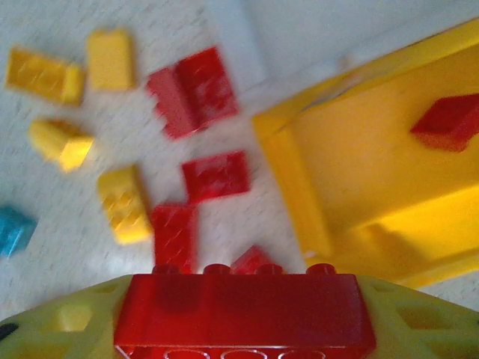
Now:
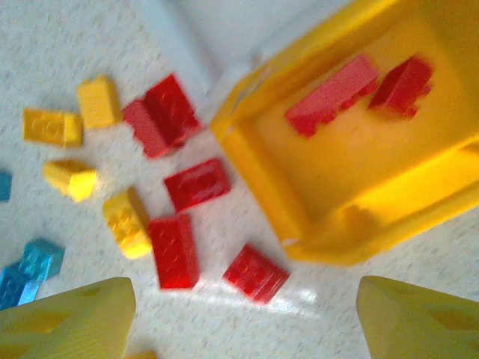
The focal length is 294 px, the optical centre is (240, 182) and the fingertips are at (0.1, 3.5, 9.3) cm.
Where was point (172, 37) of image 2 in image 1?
[228, 7]
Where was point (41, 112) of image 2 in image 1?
[36, 57]
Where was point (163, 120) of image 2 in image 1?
[192, 98]
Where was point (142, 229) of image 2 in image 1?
[144, 215]
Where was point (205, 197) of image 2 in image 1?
[221, 191]
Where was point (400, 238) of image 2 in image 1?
[445, 275]
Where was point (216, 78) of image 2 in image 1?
[273, 69]
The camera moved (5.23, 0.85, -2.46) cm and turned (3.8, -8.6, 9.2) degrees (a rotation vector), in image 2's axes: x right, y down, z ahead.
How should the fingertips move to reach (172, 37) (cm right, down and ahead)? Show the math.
In image 1: (228, 7)
Lens distortion: small
Corrected for the turn = (228, 7) rotated by (-3.8, 8.6, -9.2) degrees = (246, 33)
Shift in x = 246 - 172 = 74 px
Pixels from centre = 246 - 240 = 6 px
Depth = (focal length × move right - pixels from centre × move ahead) / shift = (294 × 5.23 - 6 × (-2.46)) / 74 = (1537.62 - (-14.76)) / 74 = 1552.38 / 74 = 21.0 cm
Right of the camera = (x - centre x) × depth / focal length = (172 - 240) × 21.0 / 294 = -4.9 cm
Down from the camera = (y - centre y) × depth / focal length = (37 - 182) × 21.0 / 294 = -10.4 cm
From the fingertips = (right, down, depth) - fingertips = (-4.9, -10.4, 21.0) - (0.1, 3.5, 9.3) = (-5.0, -13.9, 11.7) cm
Between the fingers? no
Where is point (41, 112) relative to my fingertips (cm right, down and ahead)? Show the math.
In image 1: (36, 57)
Lens distortion: small
Corrected for the turn = (36, 57) rotated by (-3.8, 8.6, -9.2) degrees = (85, 116)
Shift in x = 85 - 41 = 44 px
Pixels from centre = 85 - 240 = -155 px
Depth = (focal length × move right - pixels from centre × move ahead) / shift = (294 × 5.23 - (-155) × (-2.46)) / 44 = (1537.62 - 381.3) / 44 = 1156.32 / 44 = 26.3 cm
Right of the camera ≈ -18.0 cm
Down from the camera ≈ -6.4 cm
From the fingertips = (right, down, depth) - fingertips = (-18.0, -6.4, 26.3) - (0.1, 3.5, 9.3) = (-18.1, -9.9, 17.0) cm
Between the fingers? no
